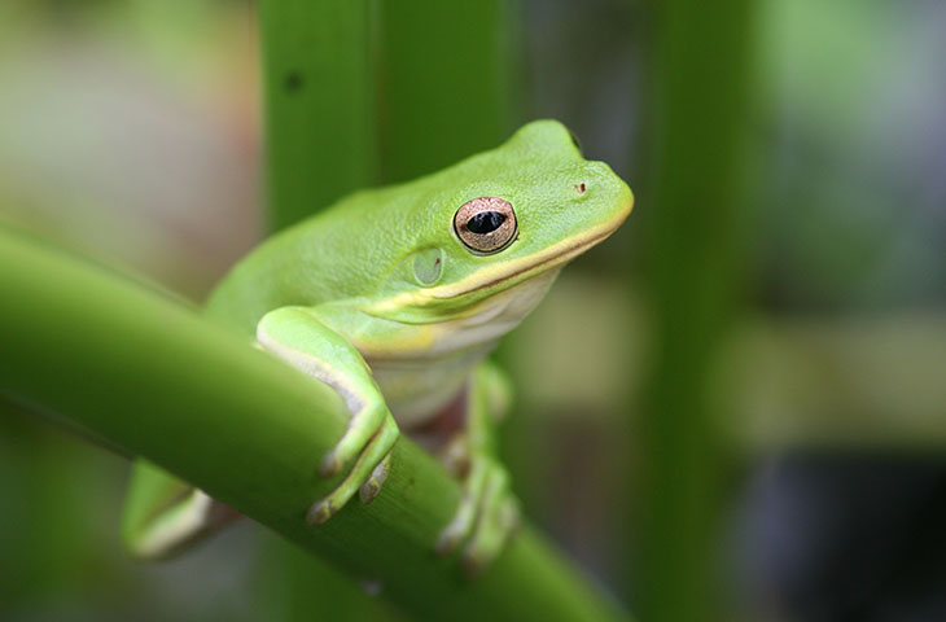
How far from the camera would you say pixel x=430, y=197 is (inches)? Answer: 4.5 in
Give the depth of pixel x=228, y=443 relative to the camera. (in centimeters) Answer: 8.2 cm
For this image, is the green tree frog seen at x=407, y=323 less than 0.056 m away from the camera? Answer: No
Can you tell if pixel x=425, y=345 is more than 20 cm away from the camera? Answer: No
